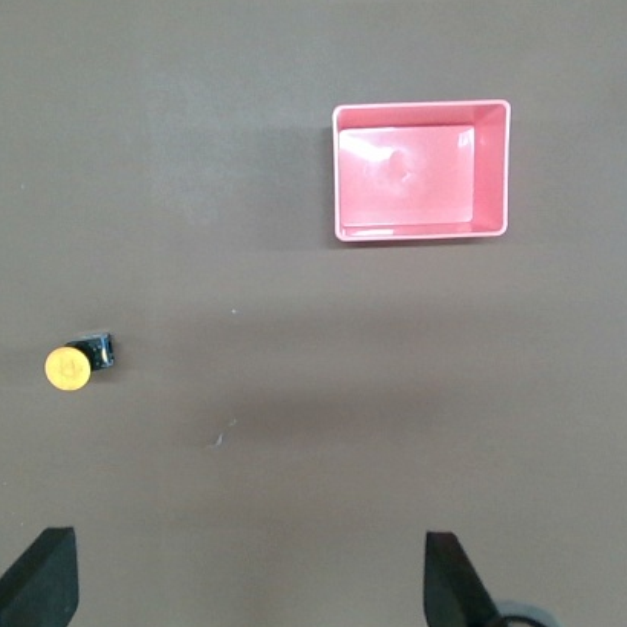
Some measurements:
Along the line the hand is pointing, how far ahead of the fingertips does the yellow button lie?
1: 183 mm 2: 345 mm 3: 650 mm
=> 2
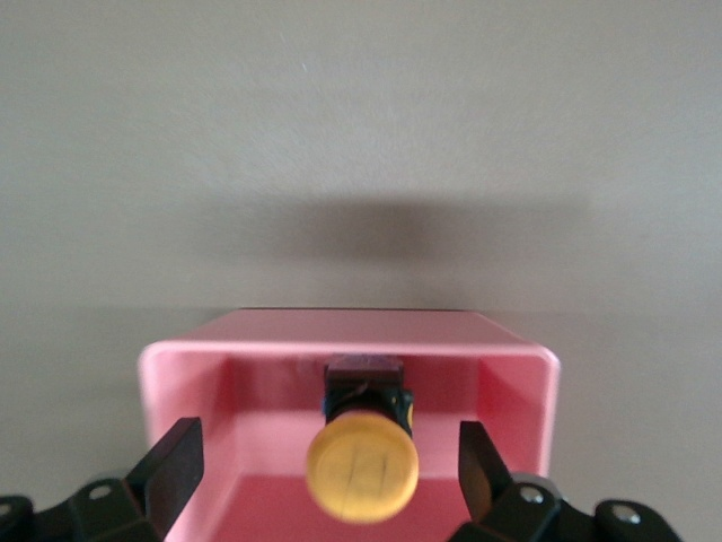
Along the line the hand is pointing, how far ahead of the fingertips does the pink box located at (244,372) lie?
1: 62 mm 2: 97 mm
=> 1
